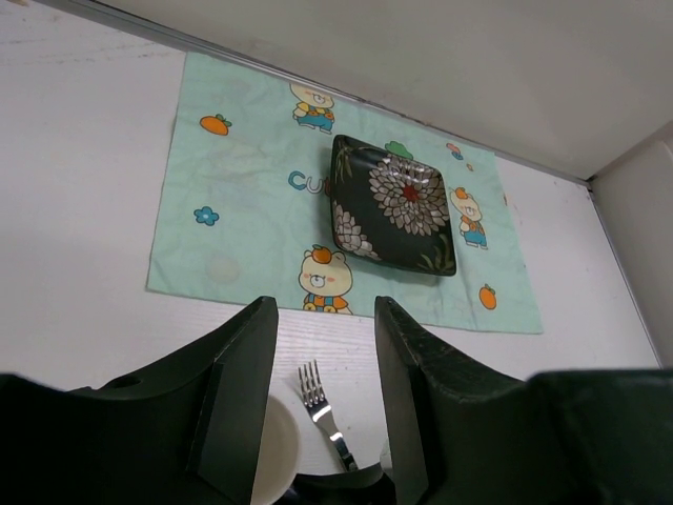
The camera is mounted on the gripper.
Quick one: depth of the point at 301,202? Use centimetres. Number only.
52.5
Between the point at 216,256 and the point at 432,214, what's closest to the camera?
point at 216,256
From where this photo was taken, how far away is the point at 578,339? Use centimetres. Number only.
66.2
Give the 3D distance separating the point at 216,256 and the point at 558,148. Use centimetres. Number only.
75.0
